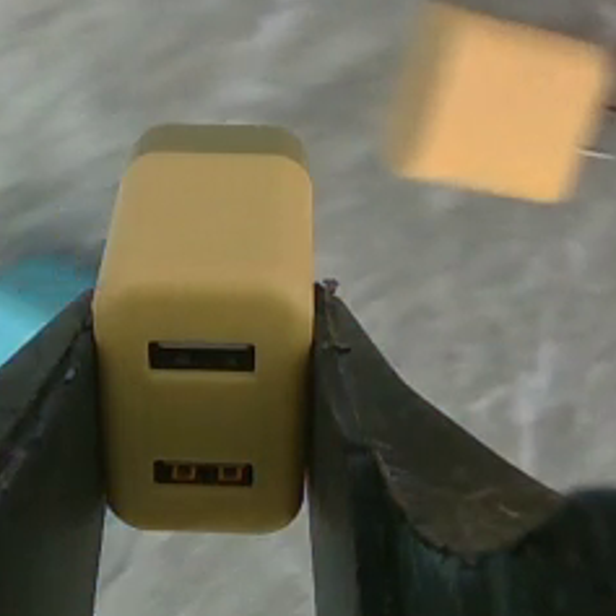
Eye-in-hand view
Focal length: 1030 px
**Question:** Rotate the picture 90 degrees clockwise: which edge, bottom or top, is the tan plug now closer to?
**Answer:** top

**Question:** Swinging the camera to the right, is the tan plug lost from view earlier or later than the middle of the current shot?
**Answer:** earlier

